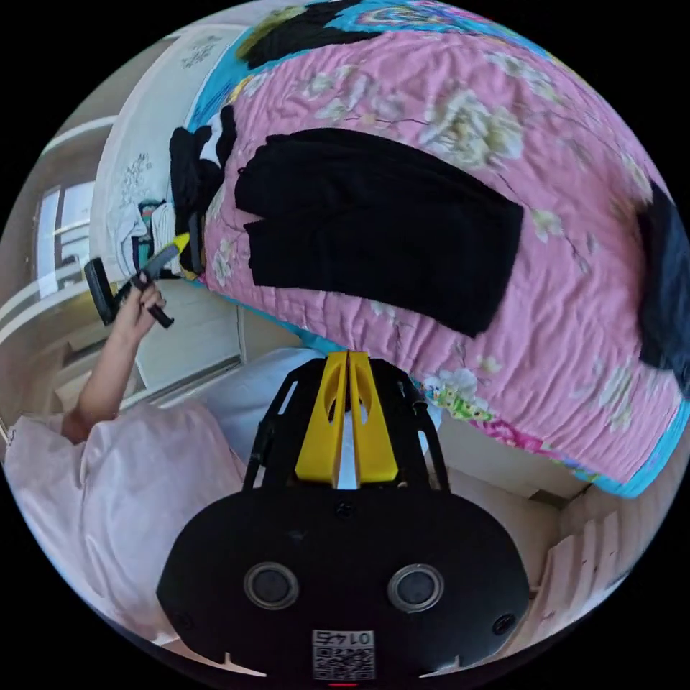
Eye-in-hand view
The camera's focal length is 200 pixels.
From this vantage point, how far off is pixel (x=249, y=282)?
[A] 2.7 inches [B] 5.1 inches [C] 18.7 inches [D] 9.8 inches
[C]
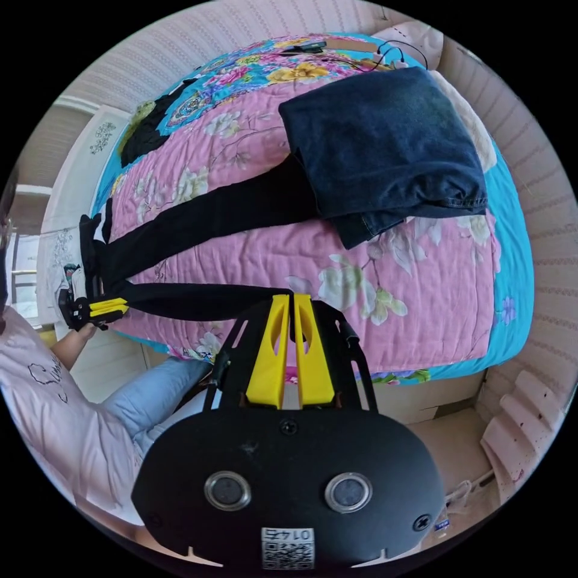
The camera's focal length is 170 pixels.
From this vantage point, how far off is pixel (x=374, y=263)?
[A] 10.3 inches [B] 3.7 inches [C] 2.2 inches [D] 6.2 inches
[A]
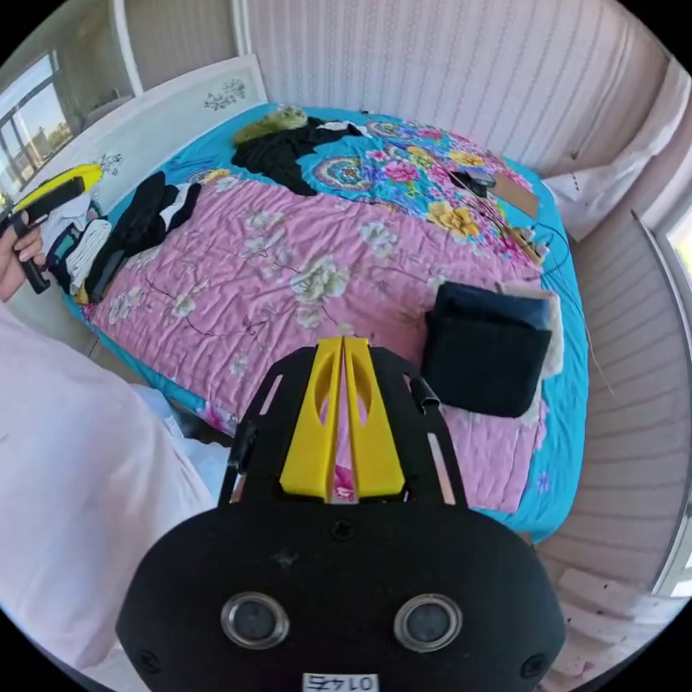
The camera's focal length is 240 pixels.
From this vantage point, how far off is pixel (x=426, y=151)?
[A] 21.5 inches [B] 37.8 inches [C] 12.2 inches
[B]
